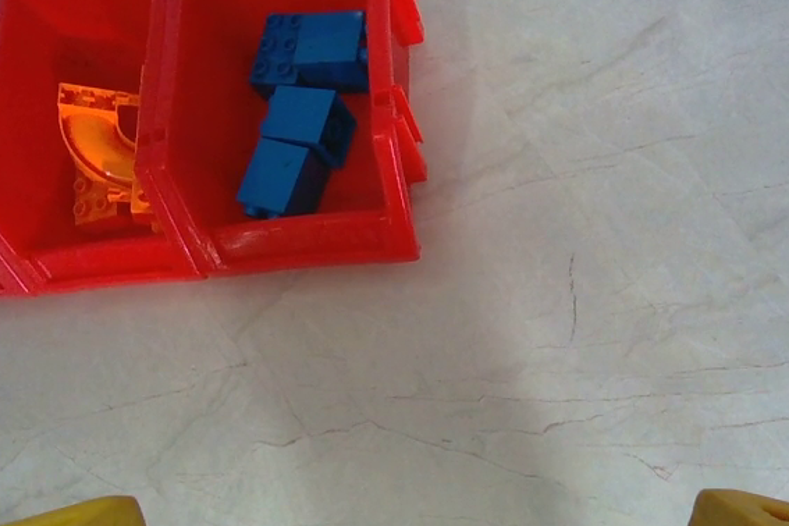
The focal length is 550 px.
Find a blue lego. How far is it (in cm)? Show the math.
Position in the image: (306, 117)
Opposite edges: (271, 102), (353, 137)
Apparent span = √((353 − 271)² + (137 − 102)²) = 89 px
True span ≈ 4.9 cm
Depth = focal length × true span ÷ apparent span = 550 × 4.9 ÷ 89 = 30.3 cm
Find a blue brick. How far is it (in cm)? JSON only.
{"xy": [272, 68], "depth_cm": 31.9}
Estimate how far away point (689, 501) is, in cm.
24.4
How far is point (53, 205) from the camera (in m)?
0.33
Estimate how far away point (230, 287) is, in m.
0.33
